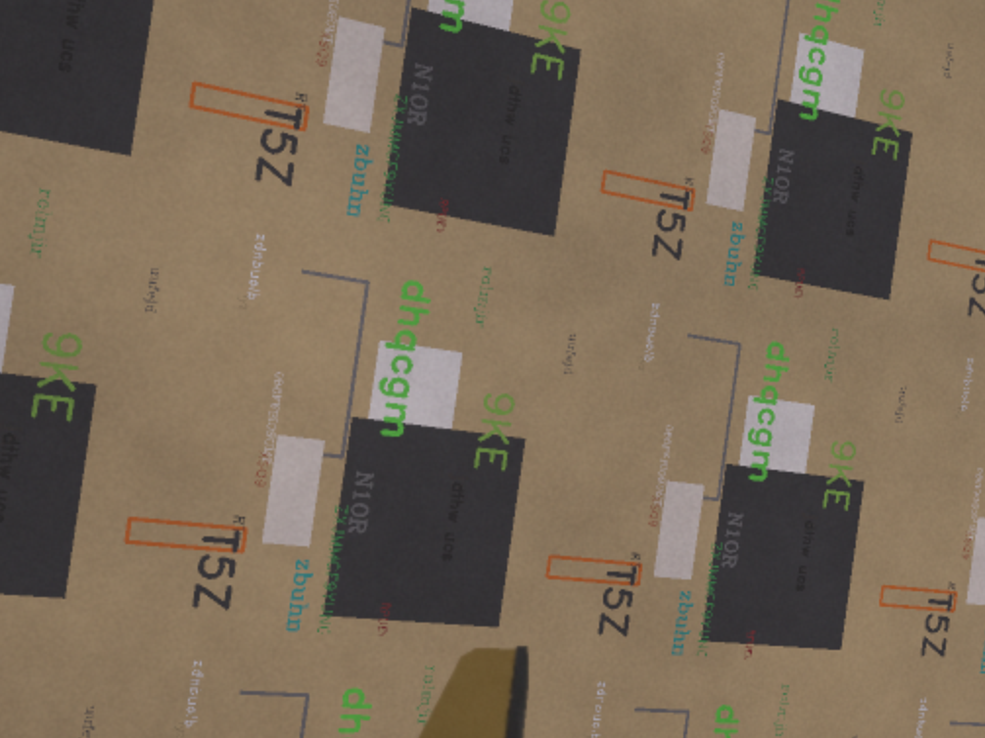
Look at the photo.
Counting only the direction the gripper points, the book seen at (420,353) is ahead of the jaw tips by 90mm.
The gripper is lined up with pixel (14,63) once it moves 116mm left and 44mm up.
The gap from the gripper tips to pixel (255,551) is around 116mm.
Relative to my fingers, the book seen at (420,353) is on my left.
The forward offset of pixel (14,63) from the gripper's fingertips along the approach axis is 85mm.
